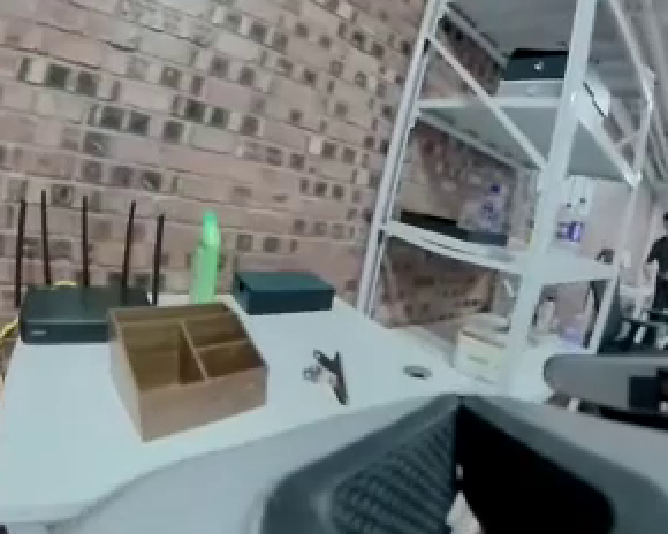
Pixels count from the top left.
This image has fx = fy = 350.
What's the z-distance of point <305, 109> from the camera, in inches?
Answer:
Point <305, 109> sits about 36.7 in away.
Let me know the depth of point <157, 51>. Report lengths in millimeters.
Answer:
It's 710 mm away.
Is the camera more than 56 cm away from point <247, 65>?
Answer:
Yes.
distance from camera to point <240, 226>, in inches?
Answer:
About 37.4 in.
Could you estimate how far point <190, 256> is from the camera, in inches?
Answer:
The depth is 35.6 in.
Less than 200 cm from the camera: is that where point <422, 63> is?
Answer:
Yes.
